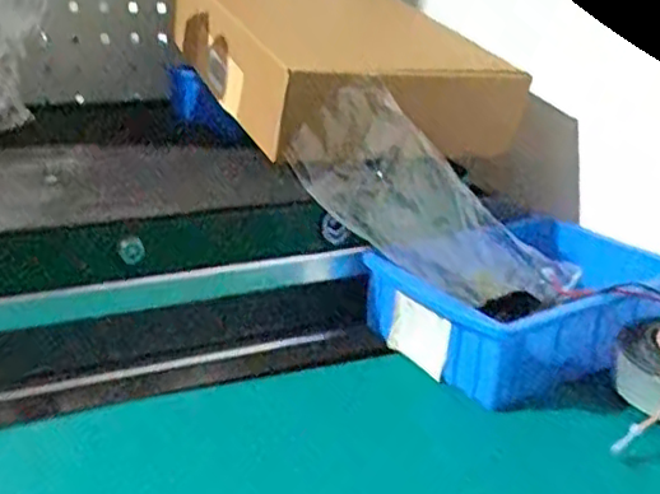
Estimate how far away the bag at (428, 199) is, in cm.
66.2
